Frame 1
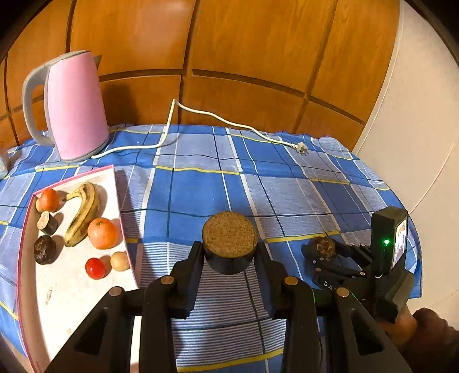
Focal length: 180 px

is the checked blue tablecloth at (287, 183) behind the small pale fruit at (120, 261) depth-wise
yes
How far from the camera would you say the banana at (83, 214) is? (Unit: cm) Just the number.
17.6
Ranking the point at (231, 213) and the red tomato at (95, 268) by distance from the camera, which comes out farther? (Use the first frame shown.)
red tomato at (95, 268)
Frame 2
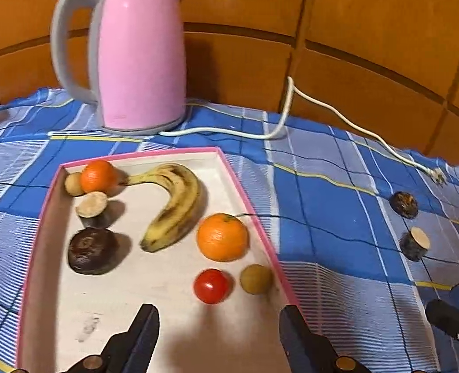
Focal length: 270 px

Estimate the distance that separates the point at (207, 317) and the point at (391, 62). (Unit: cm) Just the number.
57.7
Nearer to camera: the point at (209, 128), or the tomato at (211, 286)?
tomato at (211, 286)
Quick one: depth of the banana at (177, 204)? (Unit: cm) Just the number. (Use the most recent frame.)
23.1
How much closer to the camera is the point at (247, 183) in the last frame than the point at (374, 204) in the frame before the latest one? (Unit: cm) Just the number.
8.8
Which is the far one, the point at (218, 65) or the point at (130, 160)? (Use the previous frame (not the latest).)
point at (218, 65)
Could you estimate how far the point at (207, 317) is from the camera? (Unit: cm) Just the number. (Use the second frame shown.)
17.6
